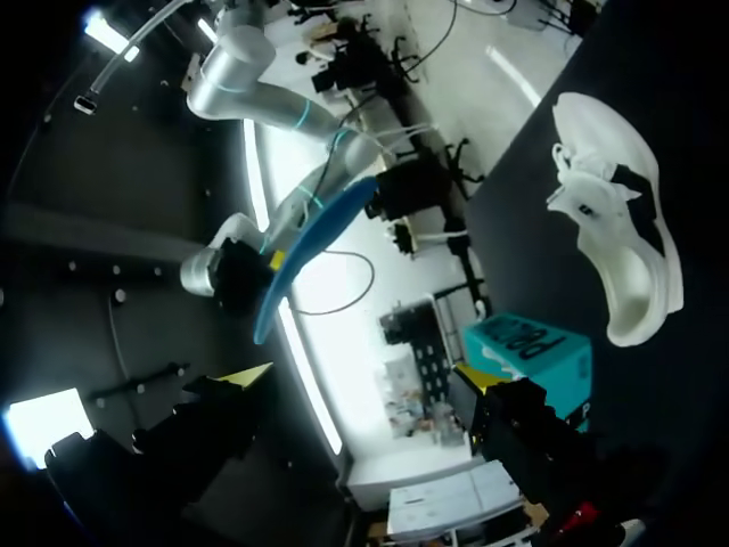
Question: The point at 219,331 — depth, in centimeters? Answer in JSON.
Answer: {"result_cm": 256.3}

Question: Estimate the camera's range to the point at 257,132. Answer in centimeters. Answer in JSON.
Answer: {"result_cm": 344.5}

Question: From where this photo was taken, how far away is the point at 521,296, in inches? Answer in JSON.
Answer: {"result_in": 21.1}

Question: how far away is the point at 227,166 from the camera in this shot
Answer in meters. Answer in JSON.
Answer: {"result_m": 3.136}

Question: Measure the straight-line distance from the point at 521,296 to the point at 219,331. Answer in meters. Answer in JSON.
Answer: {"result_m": 3.072}

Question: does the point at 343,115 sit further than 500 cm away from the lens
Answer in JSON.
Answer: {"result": false}

